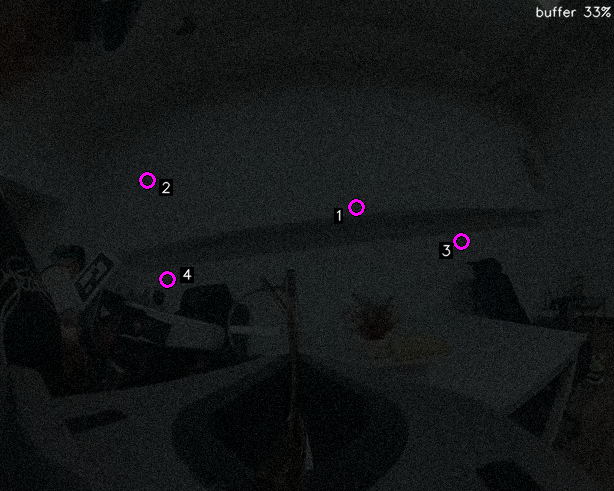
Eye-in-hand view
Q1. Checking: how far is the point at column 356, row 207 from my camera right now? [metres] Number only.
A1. 1.2

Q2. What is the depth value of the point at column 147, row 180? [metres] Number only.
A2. 1.3

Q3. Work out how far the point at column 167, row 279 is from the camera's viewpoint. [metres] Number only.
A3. 1.2

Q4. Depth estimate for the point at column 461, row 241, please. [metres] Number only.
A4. 1.4

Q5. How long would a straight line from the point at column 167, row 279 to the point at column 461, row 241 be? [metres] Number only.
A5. 2.4

